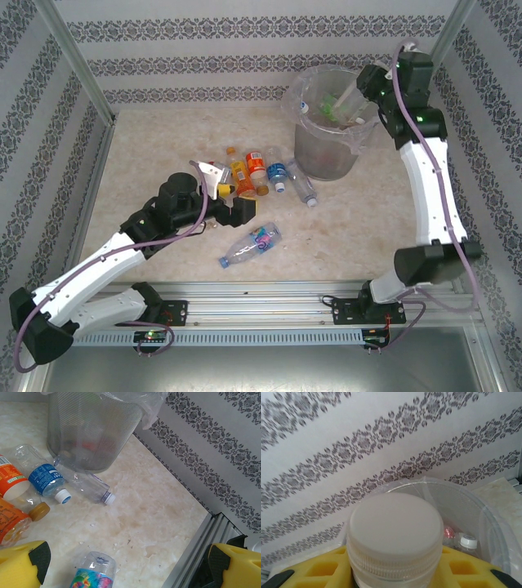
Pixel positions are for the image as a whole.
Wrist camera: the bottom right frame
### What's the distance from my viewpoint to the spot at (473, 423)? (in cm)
39.3cm.

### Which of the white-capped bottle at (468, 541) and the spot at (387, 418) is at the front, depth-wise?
The white-capped bottle at (468, 541).

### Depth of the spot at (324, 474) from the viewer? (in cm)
44.6cm.

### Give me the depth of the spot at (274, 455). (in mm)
390mm.

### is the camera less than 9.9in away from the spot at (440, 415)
No.

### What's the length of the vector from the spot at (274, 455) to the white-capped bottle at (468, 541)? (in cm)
48.4cm.

